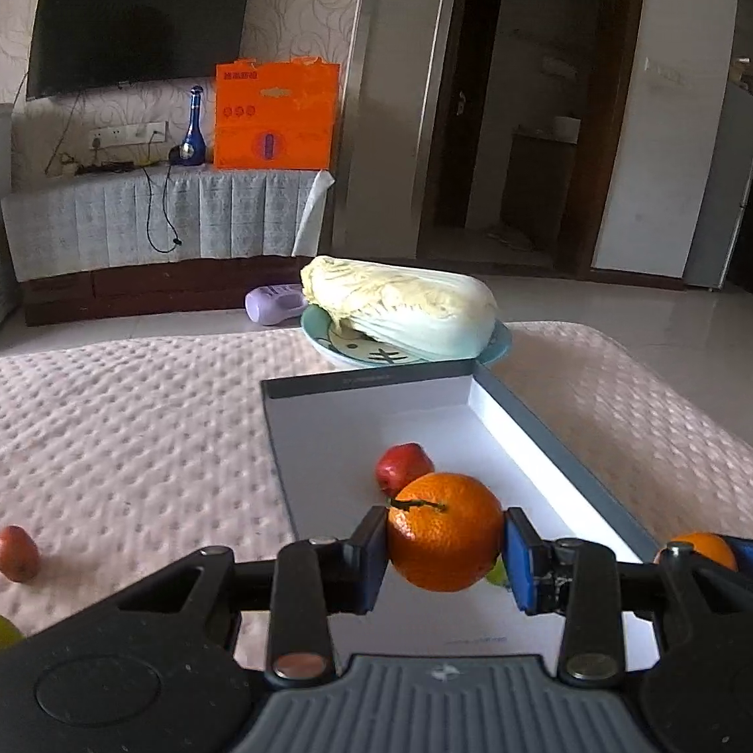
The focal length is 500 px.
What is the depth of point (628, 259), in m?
2.720
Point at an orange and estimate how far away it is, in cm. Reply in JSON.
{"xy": [442, 539], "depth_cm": 13.7}
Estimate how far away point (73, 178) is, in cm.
133.1
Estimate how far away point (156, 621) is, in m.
0.062
